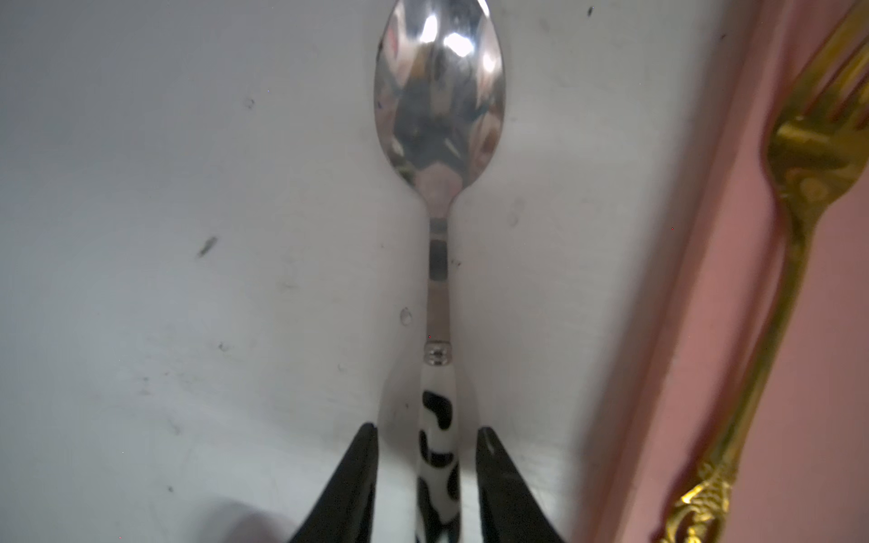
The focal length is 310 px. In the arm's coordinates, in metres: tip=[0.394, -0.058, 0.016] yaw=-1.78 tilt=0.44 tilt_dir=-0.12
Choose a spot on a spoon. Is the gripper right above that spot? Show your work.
Spoon: at (439, 76)
Going straight down, the gripper lands at: (429, 437)
Error right in the picture ~ 0.003 m
Error up in the picture ~ 0.100 m
Picture right, in the arm's axes = (cos(yaw), sin(yaw)) = (cos(-1.78), sin(-1.78)) = (-0.208, -0.978)
Picture up, in the arm's axes = (-sin(yaw), cos(yaw)) = (0.978, -0.208)
Move = error right * picture right + error up * picture up = 0.003 * (-0.208, -0.978) + 0.100 * (0.978, -0.208) = (0.097, -0.024) m
Goal = tip + move = (0.394, -0.058) + (0.097, -0.024) = (0.491, -0.082) m
Length of the move = sqrt(0.097**2 + (-0.024)**2) = 0.100 m
Lined up (within 0.02 m)? 0.100 >= 0.02, so no
